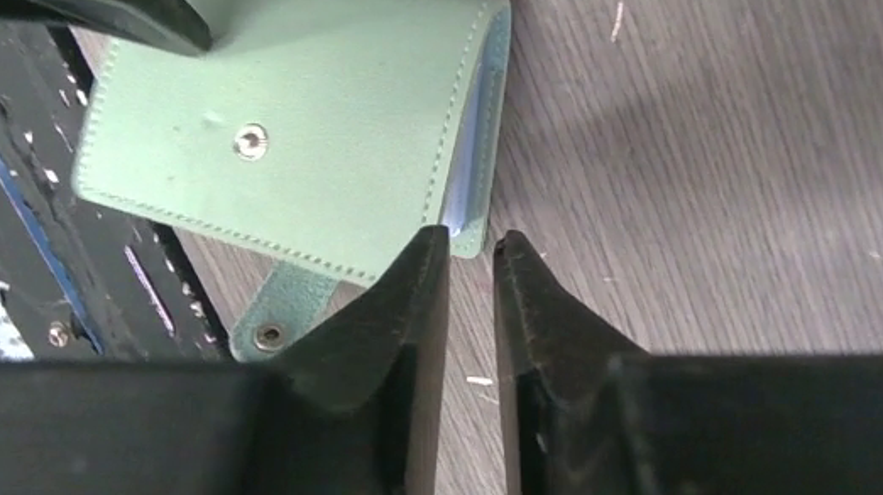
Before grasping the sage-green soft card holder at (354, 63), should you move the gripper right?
No
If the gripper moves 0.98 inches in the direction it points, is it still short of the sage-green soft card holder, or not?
Yes
